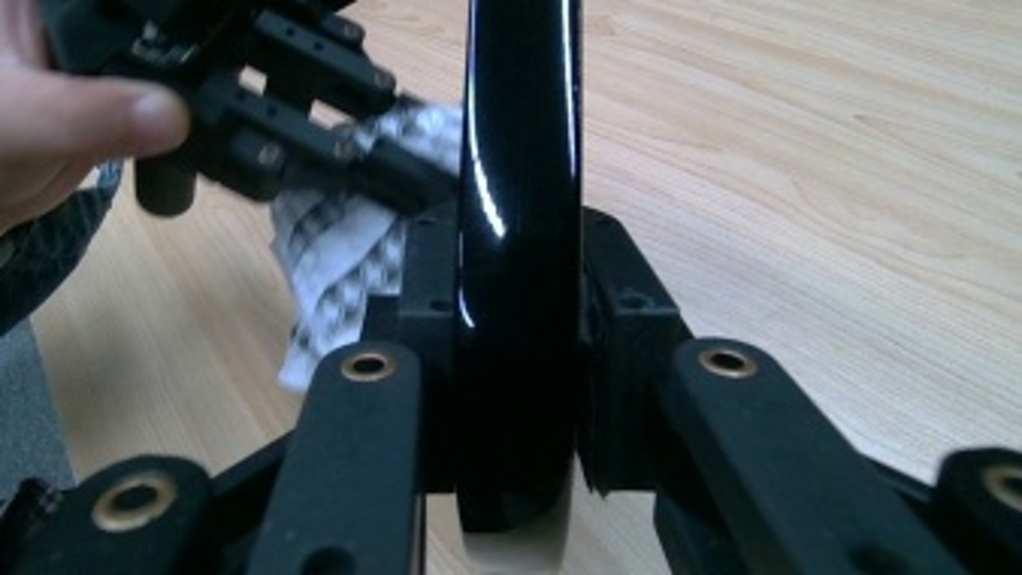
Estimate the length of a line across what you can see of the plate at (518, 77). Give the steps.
Actual size ≈ 1.4 cm
Edges: (464, 189), (579, 189)
Size in the image = 579 - 464 = 115 px
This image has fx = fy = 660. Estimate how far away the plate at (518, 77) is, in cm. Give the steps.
Distance = focal length * actual size / size in the image = 660 * 1.4 / 115 = 8.0 cm
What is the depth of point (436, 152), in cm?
19.8
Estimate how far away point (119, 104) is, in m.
0.170
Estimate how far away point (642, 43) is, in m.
0.445
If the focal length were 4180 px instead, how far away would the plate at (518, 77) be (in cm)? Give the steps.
Distance = focal length * actual size / size in the image = 4180 * 1.4 / 115 = 50.9 cm
